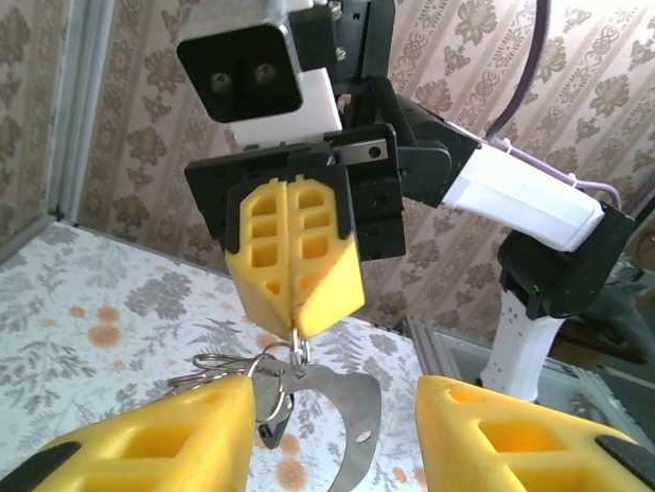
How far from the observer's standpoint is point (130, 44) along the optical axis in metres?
0.639

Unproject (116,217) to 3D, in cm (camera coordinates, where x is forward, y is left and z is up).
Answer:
(78.7, 40.5, 5.4)

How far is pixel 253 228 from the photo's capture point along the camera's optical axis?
0.164 meters

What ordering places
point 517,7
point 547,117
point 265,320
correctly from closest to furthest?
point 265,320 < point 517,7 < point 547,117

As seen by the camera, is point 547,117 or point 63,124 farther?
point 547,117

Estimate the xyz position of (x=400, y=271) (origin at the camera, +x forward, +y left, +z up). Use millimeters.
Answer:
(868, -152, -54)

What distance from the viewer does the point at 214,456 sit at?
0.211ft

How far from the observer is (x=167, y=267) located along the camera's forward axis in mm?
725

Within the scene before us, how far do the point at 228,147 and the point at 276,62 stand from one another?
601mm

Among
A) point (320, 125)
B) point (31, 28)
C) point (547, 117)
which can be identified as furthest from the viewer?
point (547, 117)

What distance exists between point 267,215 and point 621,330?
1591 millimetres

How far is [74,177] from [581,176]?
0.938 meters

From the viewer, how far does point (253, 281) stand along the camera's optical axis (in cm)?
14.9

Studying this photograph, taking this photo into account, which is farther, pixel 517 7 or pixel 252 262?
pixel 517 7

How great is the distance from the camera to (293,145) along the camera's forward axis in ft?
0.637

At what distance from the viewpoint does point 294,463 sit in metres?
0.517

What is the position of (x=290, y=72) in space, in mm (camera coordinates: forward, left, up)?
(160, 14, 68)

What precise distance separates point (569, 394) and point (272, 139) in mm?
1009

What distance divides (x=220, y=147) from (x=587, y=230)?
0.573m

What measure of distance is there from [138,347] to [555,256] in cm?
52.8

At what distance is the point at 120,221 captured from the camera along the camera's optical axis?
79.0 cm

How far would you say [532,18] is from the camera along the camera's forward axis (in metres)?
0.645
